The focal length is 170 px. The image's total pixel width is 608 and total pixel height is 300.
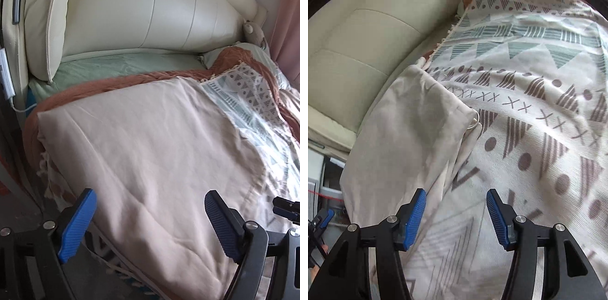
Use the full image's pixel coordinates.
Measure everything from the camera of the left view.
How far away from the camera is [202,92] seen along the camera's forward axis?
39.0cm

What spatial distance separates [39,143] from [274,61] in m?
1.757

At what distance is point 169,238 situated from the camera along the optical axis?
160 millimetres

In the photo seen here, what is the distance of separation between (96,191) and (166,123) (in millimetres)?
155

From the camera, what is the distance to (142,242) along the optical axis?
14.5 centimetres

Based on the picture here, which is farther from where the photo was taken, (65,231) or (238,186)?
(238,186)

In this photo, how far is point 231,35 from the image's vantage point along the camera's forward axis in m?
0.758

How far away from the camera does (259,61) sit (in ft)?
2.237

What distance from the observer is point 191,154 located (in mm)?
257

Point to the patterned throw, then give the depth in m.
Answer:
[253,101], 0.583 m

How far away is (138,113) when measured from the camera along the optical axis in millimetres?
240

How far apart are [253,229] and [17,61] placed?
379 millimetres

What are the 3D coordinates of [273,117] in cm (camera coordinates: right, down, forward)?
(54.4, -14.1, 58.3)

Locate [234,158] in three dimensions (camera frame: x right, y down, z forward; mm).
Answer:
(164, 16, 296)

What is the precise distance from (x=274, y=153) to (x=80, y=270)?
2.385ft

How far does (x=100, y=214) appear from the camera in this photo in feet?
0.494

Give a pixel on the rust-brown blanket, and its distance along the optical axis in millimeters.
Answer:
[101,85], 317 millimeters

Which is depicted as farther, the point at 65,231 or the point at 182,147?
the point at 182,147
